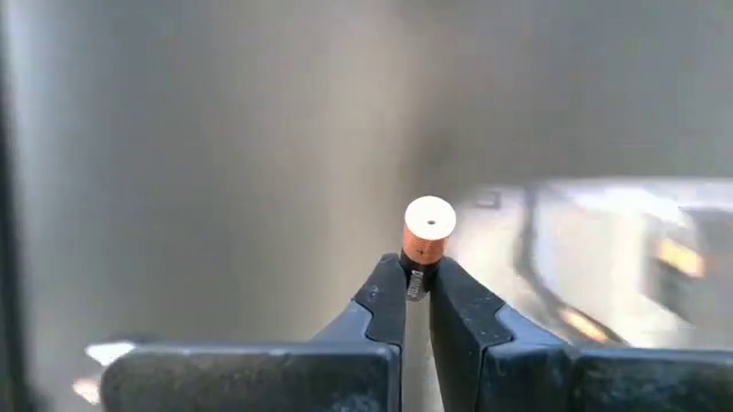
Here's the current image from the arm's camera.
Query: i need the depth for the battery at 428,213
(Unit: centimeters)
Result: about 9 cm
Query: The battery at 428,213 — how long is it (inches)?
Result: about 1 in
